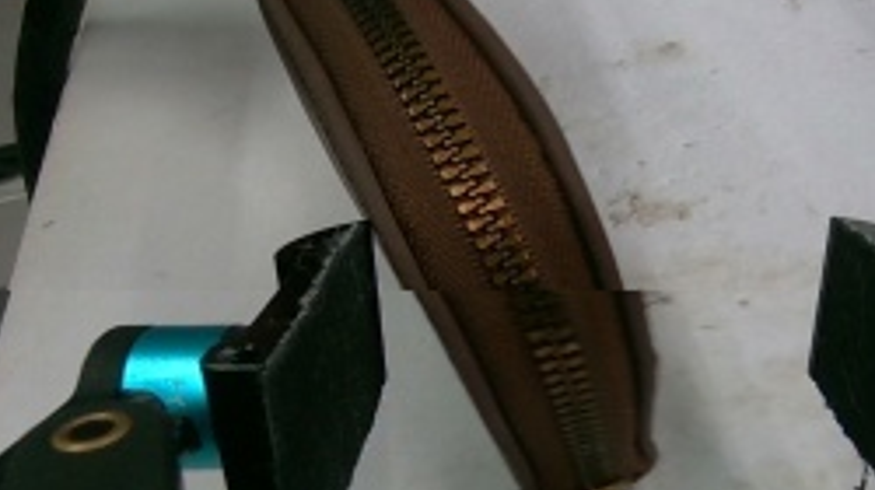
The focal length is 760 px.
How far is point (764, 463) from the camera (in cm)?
15.1
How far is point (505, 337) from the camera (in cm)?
12.7
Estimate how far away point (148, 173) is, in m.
0.244
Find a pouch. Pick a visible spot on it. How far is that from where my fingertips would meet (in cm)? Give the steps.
Where the fingertips would meet: pixel (598, 362), depth ≈ 11.2 cm
Pouch: pixel (477, 229), depth ≈ 12.3 cm
Forward = object depth - fingertip depth = 12.3 - 11.2 = 1.1 cm
Right of the fingertips ≈ -1.9 cm
Down from the fingertips ≈ -2.1 cm
Distance = √(forward² + right² + down²) = √(1.1² + (-1.9)² + (-2.1)²) = 3.0 cm
